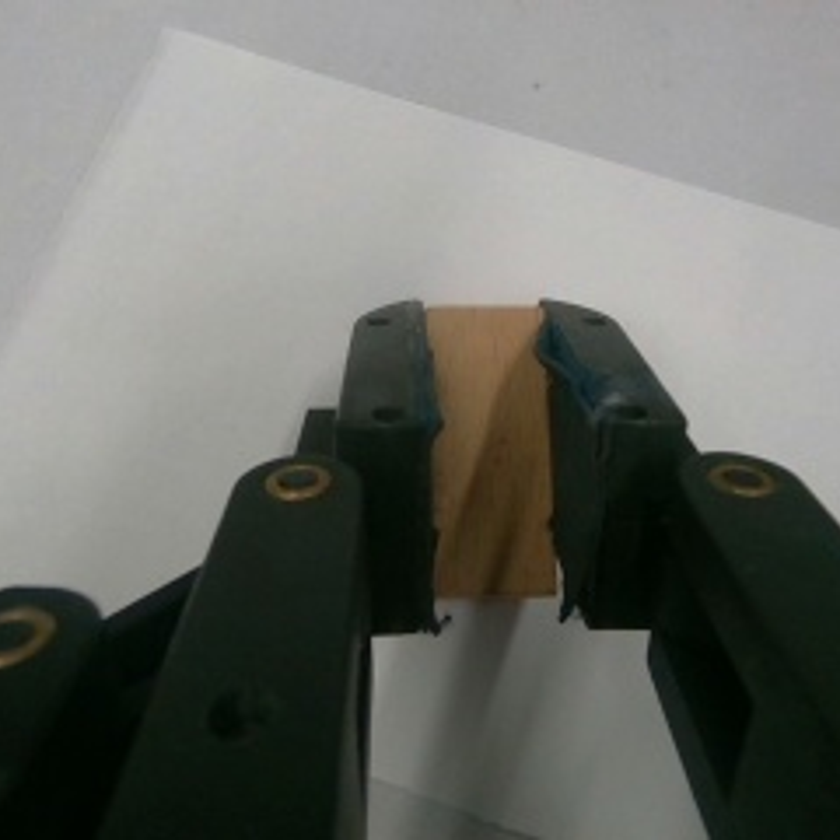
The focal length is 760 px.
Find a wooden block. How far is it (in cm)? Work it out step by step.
Position in the image: (488, 456)
Opposite edges: (484, 310), (497, 597)
Size in the image = √((497 - 484)² + (597 - 310)²) = 287 px
Actual size ≈ 3.9 cm
Depth = focal length · actual size / size in the image = 760 · 3.9 / 287 = 10.3 cm
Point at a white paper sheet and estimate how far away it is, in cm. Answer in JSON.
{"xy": [295, 201], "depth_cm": 12.4}
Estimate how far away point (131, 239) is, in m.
0.12
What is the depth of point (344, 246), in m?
0.12
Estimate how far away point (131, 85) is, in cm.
12.9
